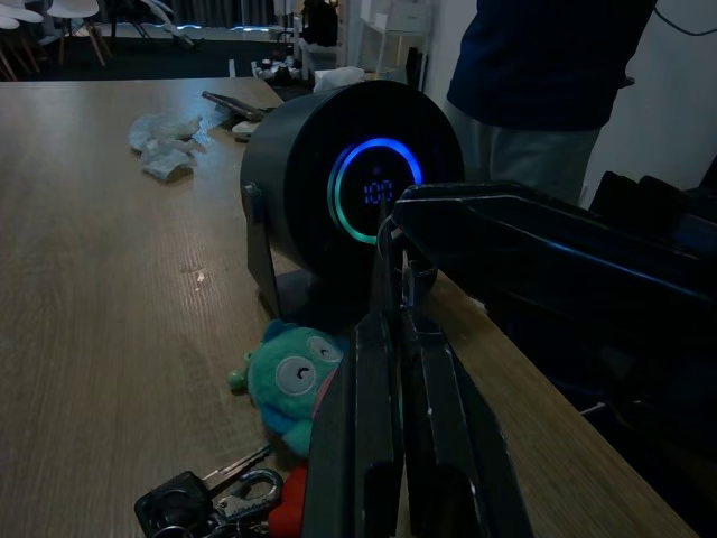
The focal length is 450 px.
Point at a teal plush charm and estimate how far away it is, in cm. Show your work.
Position in the image: (295, 358)
Endpoints: (265, 425), (300, 326)
Span in pixels = √((300 - 265)² + (425 - 326)²) = 105 px
Physical span ≈ 6.6 cm
Depth = focal length × physical span / span in pixels = 450 × 6.6 / 105 = 28.3 cm
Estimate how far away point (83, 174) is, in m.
0.54
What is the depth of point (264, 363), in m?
0.27
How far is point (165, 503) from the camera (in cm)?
23.2
